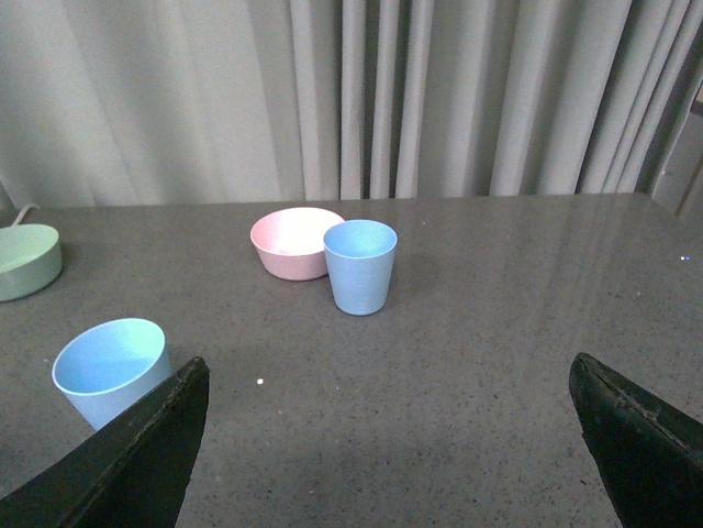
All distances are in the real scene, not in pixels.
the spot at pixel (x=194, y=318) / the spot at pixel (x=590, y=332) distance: 41.5cm.
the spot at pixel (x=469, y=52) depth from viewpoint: 60.1cm.
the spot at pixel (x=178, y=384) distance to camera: 8.6cm.
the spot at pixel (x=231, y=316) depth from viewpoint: 47.5cm.
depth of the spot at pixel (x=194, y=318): 47.5cm.
